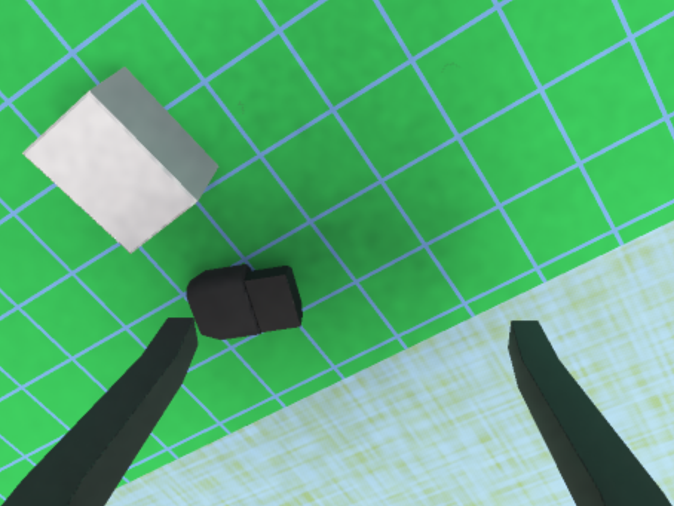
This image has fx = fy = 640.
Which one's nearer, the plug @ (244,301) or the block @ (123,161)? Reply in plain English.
From the camera's viewpoint, the closer of the plug @ (244,301) and the block @ (123,161) is the block.
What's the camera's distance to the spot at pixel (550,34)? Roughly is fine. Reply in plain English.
From where the picture was taken, the spot at pixel (550,34) is about 18 cm away.
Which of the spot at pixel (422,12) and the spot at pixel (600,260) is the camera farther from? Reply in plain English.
Comparing how far the spot at pixel (422,12) and the spot at pixel (600,260) are from the camera, the farther is the spot at pixel (600,260).
